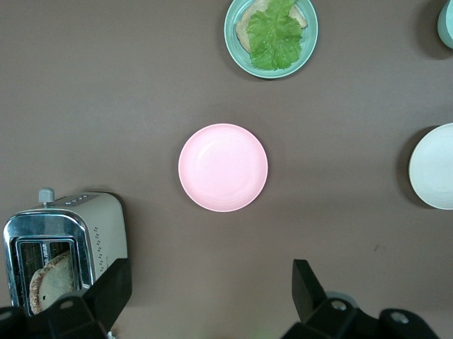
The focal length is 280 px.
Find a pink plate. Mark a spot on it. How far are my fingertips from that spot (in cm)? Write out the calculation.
Where the fingertips would meet: pixel (211, 276), depth ≈ 16.4 cm
Pink plate: pixel (223, 167), depth ≈ 63.1 cm
Ahead = object depth − fingertip depth = 63.1 − 16.4 = 46.7 cm
Right of the fingertips ≈ -0.2 cm
Down from the fingertips ≈ -7.3 cm
Straight-line distance = √(ahead² + right² + down²) = √(46.7² + (-0.2)² + (-7.3)²) = 47.3 cm
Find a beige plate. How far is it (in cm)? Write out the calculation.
Location: (433, 166)
Opposite edges: (430, 131), (430, 205)
Size in the image = 205 − 131 = 74 px
Real size ≈ 16.8 cm
Depth = focal length × real size ÷ size in the image = 280 × 16.8 ÷ 74 = 63.6 cm
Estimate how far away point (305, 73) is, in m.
0.609
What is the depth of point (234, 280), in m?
0.667
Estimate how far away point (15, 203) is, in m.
0.642
